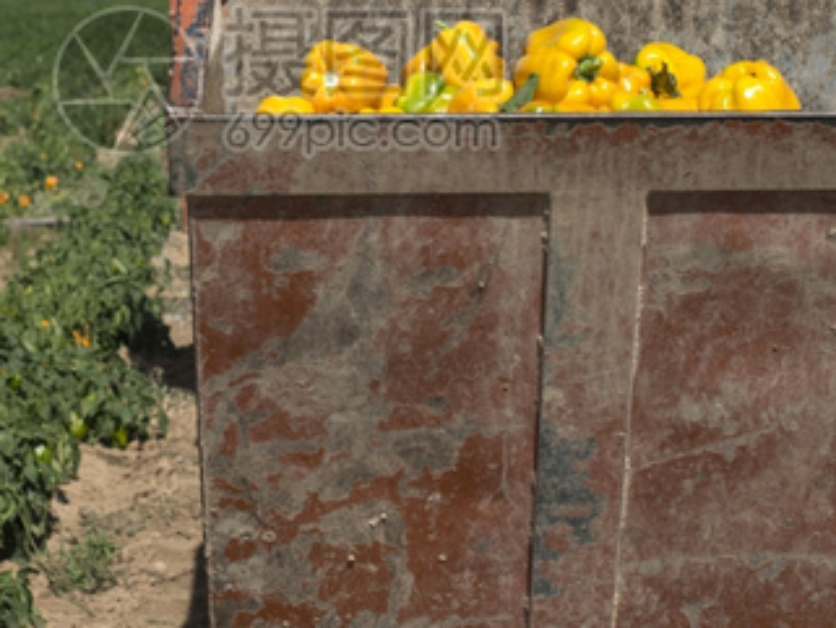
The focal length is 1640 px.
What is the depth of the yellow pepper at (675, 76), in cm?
330.5
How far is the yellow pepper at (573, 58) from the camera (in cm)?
320.4
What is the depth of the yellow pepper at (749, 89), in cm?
300.4
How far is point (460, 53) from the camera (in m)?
3.352
